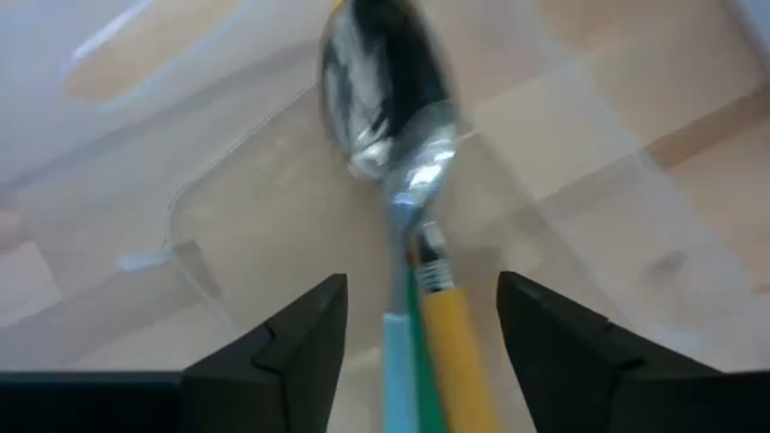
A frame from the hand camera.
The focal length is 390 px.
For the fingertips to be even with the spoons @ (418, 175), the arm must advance 23 millimetres.
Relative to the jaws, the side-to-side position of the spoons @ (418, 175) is 1 millimetre to the left.
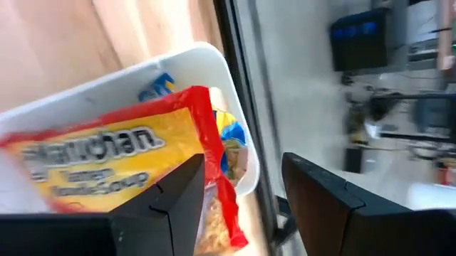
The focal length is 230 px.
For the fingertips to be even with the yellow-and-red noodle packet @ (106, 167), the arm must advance 15 millimetres.
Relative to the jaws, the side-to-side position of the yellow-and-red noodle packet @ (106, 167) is 77 millimetres to the left.
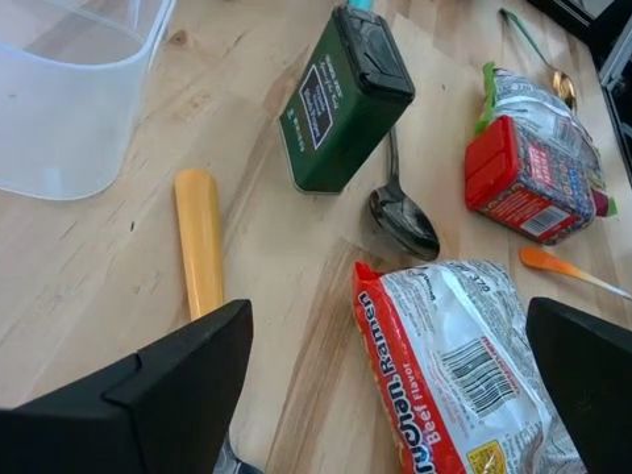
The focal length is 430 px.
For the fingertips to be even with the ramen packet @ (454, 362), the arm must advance 62 millimetres.
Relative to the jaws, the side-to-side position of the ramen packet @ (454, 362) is 35 millimetres to the right.
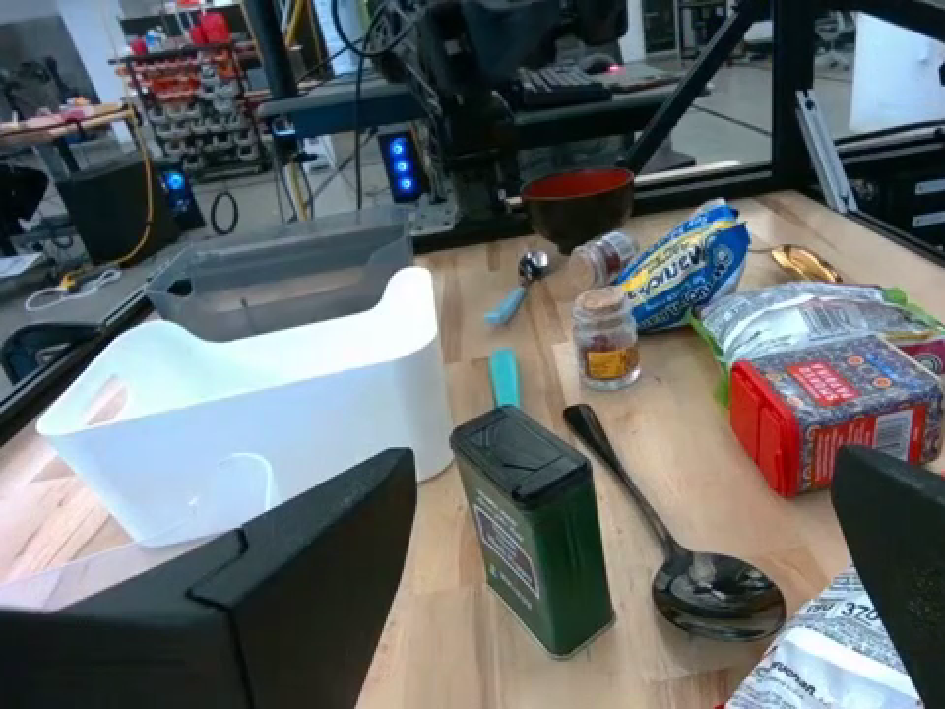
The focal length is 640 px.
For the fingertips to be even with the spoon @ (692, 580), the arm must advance 117 millimetres.
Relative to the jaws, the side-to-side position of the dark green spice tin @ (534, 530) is 22 millimetres to the left.
